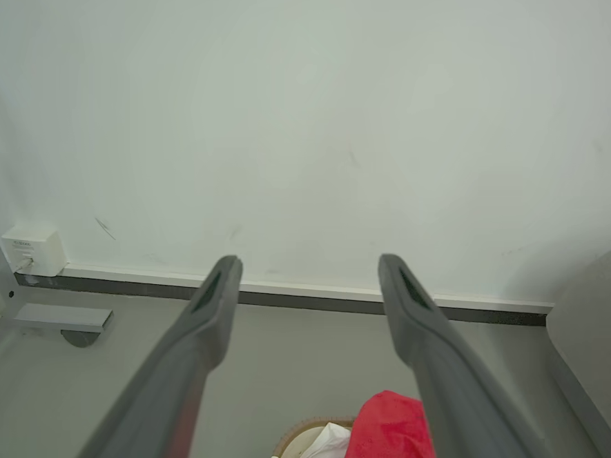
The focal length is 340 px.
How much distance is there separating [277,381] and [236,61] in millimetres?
557

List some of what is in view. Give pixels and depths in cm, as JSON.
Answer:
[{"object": "basket", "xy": [302, 434], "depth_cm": 40.5}]

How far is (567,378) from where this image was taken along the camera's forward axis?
23.27 inches

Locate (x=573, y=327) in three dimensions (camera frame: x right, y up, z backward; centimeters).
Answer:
(47.1, -17.4, -58.0)

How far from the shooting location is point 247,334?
28.01 inches

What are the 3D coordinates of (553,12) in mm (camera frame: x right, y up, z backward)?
(358, 314, -481)

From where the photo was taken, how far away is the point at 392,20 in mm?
491

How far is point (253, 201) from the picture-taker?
64.3 cm

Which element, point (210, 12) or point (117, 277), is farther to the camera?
point (117, 277)

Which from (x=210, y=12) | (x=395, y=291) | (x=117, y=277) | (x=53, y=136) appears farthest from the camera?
(x=117, y=277)

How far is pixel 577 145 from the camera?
583mm

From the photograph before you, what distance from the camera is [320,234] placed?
68.3 cm

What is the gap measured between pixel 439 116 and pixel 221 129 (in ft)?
1.192

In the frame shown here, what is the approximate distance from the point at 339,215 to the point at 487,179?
0.277 meters

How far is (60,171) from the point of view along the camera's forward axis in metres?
0.610

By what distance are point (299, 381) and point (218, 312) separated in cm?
60.5

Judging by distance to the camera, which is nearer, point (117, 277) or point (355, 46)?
point (355, 46)

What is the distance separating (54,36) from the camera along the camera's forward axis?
19.64 inches
